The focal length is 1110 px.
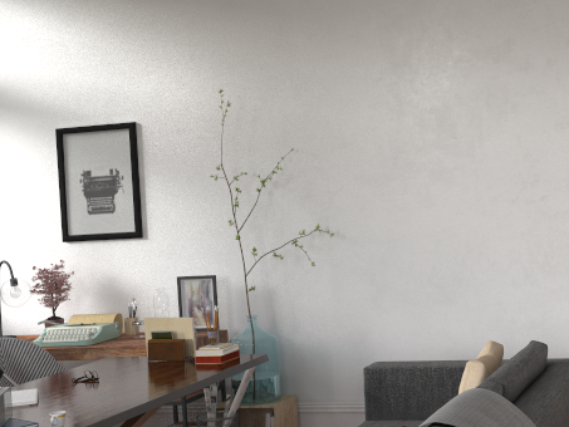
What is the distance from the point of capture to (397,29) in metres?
7.18

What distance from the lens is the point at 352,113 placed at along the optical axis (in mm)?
7336

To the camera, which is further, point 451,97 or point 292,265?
point 292,265

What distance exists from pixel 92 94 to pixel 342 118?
190 centimetres

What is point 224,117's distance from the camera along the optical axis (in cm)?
750

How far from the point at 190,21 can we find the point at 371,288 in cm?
223

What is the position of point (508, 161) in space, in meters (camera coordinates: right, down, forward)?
(1.41, -0.33, 6.94)

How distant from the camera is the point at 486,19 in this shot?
274 inches

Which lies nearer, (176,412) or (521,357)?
(521,357)

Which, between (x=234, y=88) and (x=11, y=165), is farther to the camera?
(x=11, y=165)

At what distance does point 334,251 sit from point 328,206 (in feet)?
0.99

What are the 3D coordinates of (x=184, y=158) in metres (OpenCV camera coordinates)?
(-0.69, -0.38, 7.84)

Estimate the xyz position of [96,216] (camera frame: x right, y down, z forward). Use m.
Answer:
(-1.32, 0.02, 8.12)

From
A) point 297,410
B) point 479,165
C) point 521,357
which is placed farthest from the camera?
point 297,410

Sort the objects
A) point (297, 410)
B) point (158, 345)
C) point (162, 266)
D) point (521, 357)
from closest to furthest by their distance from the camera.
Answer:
point (521, 357) → point (158, 345) → point (297, 410) → point (162, 266)

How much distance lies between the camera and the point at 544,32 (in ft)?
22.3

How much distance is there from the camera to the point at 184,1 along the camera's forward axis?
25.6 ft

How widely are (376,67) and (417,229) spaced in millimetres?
1096

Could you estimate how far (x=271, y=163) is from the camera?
7.58m

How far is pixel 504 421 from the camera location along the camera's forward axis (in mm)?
4258

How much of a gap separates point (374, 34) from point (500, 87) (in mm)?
917

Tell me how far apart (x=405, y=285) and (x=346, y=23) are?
1773 millimetres

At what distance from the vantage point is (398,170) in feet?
23.7
